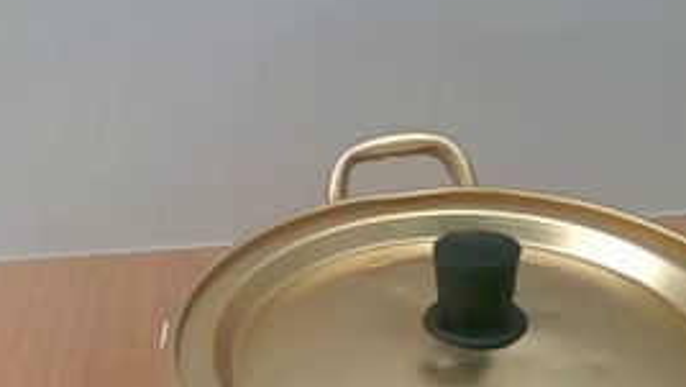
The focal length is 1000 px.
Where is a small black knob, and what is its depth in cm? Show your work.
Location: (479, 290)
Opposite edges: (474, 229), (474, 349)
Apparent size = 349 − 229 = 120 px
Real size ≈ 3.3 cm
Distance from the camera = focal length × real size / apparent size = 1000 × 3.3 / 120 = 27.5 cm
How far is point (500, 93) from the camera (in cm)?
44.7
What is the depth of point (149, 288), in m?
0.459
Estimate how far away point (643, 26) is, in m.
0.431
